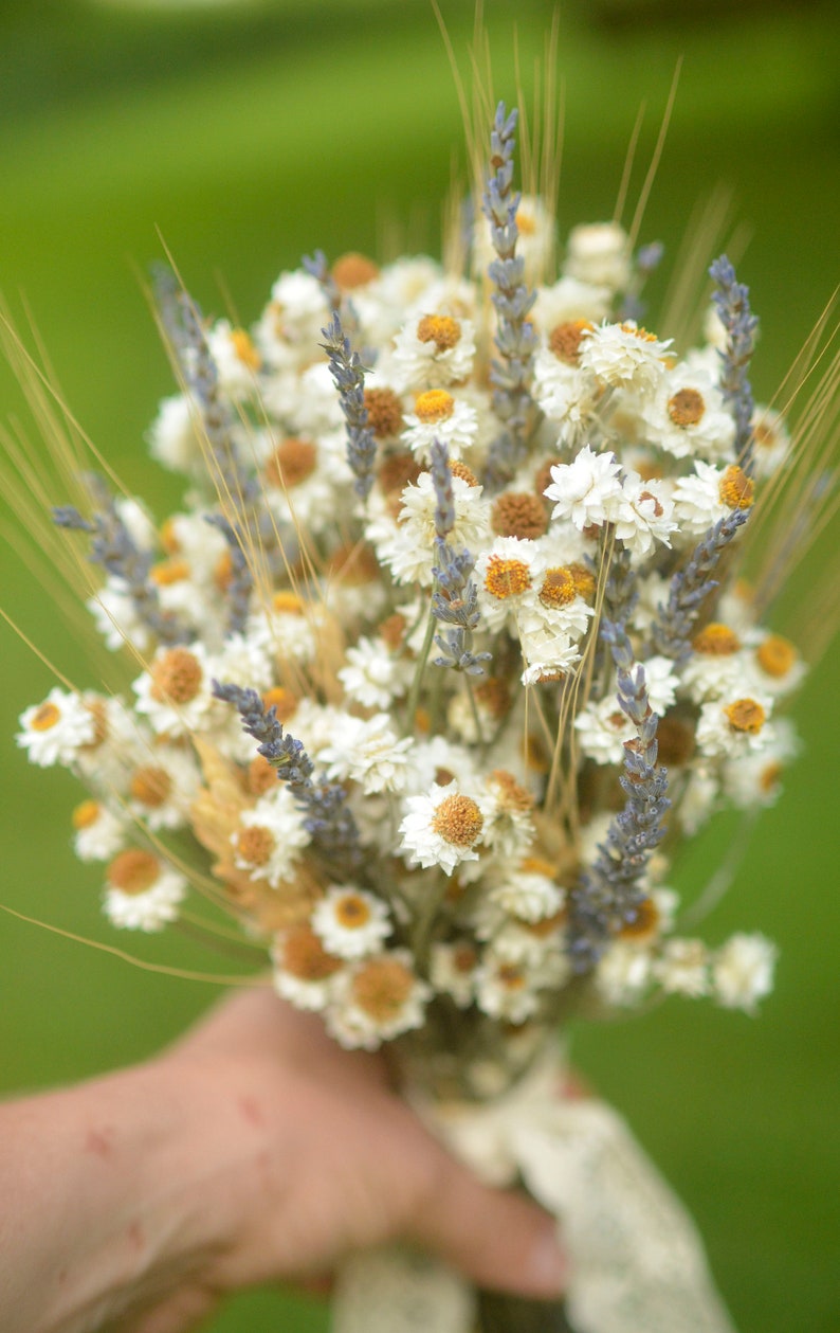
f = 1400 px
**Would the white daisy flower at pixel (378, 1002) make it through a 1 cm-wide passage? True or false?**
False.

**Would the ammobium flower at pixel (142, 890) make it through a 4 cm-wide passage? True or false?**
True.

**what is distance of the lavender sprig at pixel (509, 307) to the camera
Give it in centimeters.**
Somewhere near 25.1 cm.

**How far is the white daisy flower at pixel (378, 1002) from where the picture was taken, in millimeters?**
The camera is 286 mm from the white daisy flower at pixel (378, 1002).

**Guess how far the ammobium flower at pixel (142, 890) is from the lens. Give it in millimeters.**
Approximately 291 mm.

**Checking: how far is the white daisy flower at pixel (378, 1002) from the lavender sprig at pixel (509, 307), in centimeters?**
approx 13.9 cm

